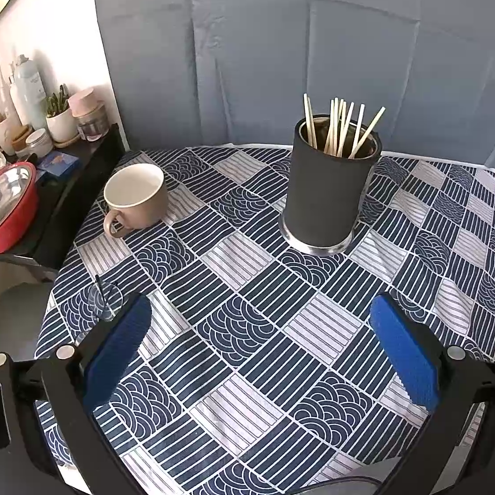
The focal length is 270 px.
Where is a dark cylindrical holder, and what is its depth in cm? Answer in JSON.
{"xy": [325, 191], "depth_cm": 30.8}
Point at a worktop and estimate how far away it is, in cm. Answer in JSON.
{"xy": [305, 329], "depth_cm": 30.9}
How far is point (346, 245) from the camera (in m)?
0.396
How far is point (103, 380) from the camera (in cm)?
6.4
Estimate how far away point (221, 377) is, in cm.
26.6
